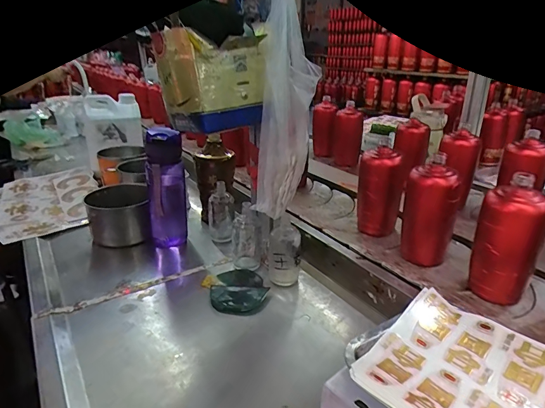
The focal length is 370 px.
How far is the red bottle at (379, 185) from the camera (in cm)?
71.5
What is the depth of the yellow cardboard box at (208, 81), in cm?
54.2
